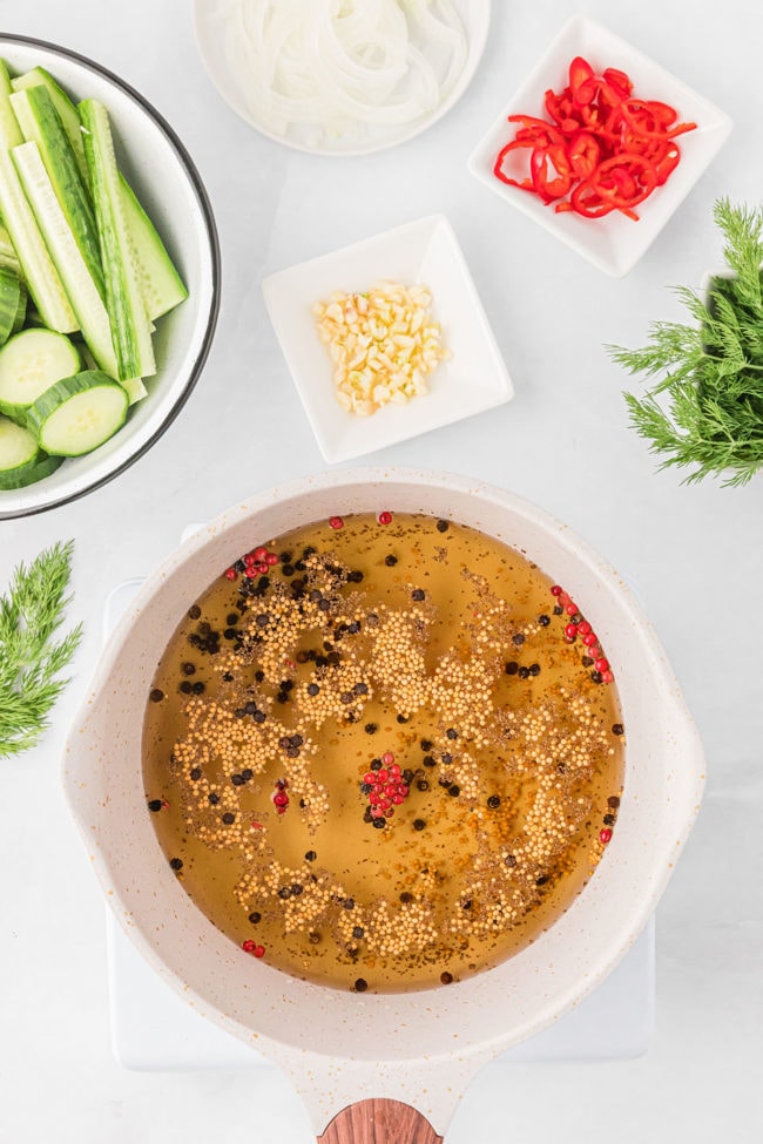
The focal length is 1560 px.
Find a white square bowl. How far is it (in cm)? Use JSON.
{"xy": [649, 83], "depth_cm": 61.5}
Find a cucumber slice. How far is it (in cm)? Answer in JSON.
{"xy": [116, 250], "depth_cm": 58.1}
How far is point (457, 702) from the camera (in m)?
0.58
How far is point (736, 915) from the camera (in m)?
0.64
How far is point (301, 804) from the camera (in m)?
0.58
